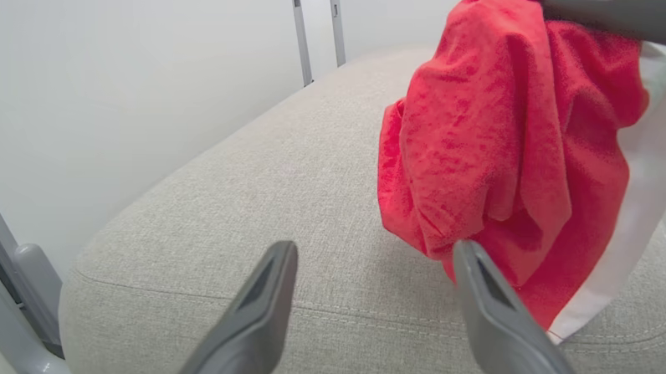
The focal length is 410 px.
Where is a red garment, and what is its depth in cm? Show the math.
Pixel: (504, 171)
Endpoints: (431, 60), (625, 160)
Apparent span = sqrt((625 - 431)^2 + (160 - 60)^2) = 218 px
Actual span: about 9.4 cm
Distance from the camera = focal length * actual span / apparent span = 410 * 9.4 / 218 = 17.7 cm
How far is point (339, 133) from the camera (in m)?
0.478
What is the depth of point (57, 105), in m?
0.613
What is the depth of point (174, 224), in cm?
36.7
